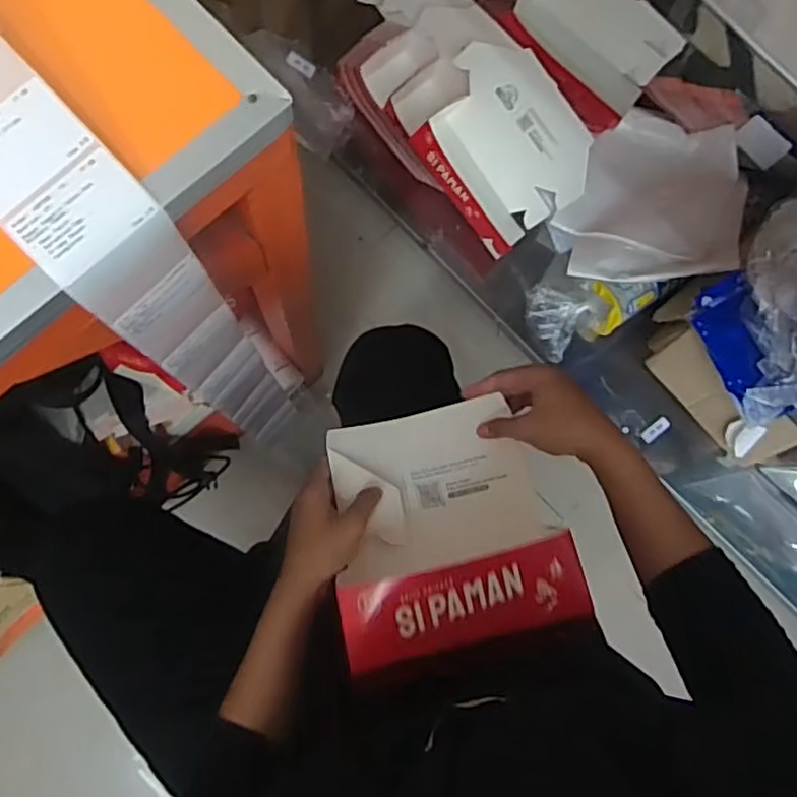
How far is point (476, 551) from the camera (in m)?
0.467
